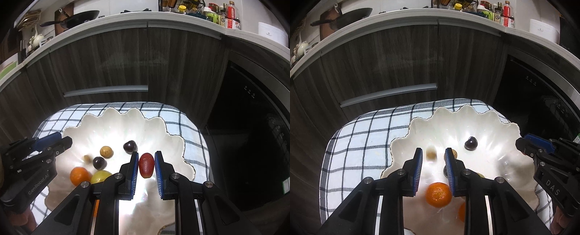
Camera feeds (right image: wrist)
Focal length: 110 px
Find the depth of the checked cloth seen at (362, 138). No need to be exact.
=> ~26cm
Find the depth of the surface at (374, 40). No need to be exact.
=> ~32cm
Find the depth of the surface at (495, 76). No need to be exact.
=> ~58cm
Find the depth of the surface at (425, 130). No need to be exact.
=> ~23cm
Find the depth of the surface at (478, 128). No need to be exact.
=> ~24cm
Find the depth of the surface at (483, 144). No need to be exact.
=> ~24cm
